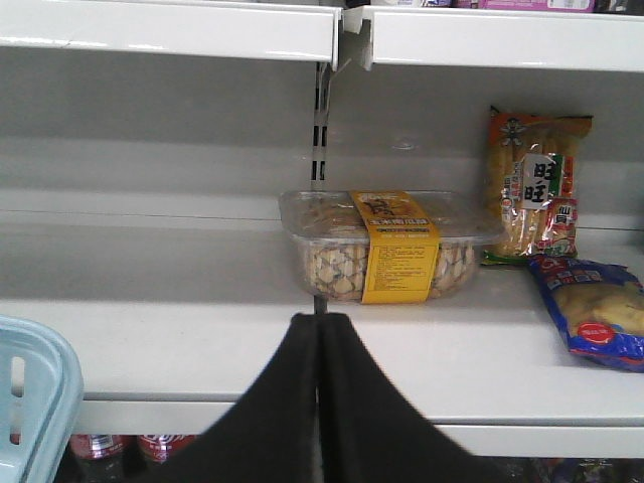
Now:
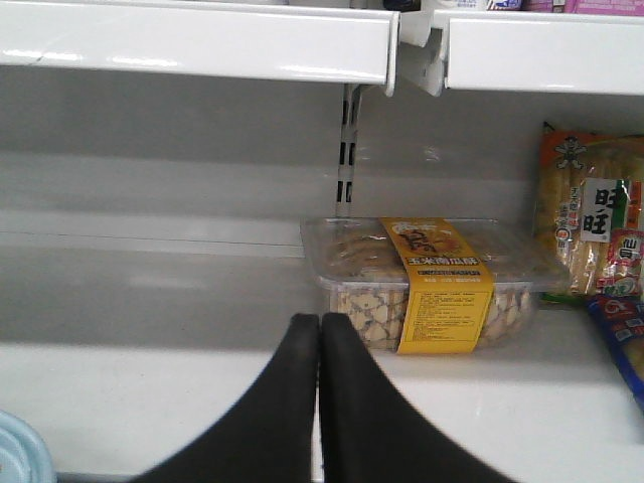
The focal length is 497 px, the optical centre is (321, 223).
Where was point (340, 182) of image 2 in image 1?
[314, 162]
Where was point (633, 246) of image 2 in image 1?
[567, 212]
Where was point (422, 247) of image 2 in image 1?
[382, 211]
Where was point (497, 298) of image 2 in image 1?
[444, 252]
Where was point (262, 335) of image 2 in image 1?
[245, 291]
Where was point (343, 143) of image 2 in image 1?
[316, 126]
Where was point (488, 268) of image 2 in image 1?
[436, 227]
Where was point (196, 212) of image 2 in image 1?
[185, 191]
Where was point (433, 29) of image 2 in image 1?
[364, 20]
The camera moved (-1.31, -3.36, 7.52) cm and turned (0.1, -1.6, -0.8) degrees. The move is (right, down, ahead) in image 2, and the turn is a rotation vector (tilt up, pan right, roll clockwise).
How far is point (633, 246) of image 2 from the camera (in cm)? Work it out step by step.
Same point in image 1: (567, 212)
Lens distortion: small
Corrected for the turn = (567, 212) rotated by (-0.1, 1.6, 0.8) degrees = (585, 216)
Shift in x = 585 - 633 = -48 px
Pixels from centre = 585 - 321 = 264 px
Depth = (focal length × move right - pixels from centre × move ahead) / shift = (497 × (-1.31) - 264 × 7.52) / (-48) = (-651.07 - 1985.28) / (-48) = -2636.35 / (-48) = 54.9 cm
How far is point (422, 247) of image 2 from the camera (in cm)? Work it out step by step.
Same point in image 1: (382, 211)
Lens distortion: small
Corrected for the turn = (382, 211) rotated by (-0.1, 1.6, 0.8) degrees = (396, 213)
Shift in y = 213 - 247 = -34 px
Pixels from centre = 213 - 223 = -10 px
Depth = (focal length × move down - pixels from centre × move ahead) / shift = (497 × (-3.36) - (-10) × 7.52) / (-34) = (-1669.92 - (-75.2)) / (-34) = -1594.72 / (-34) = 46.9 cm
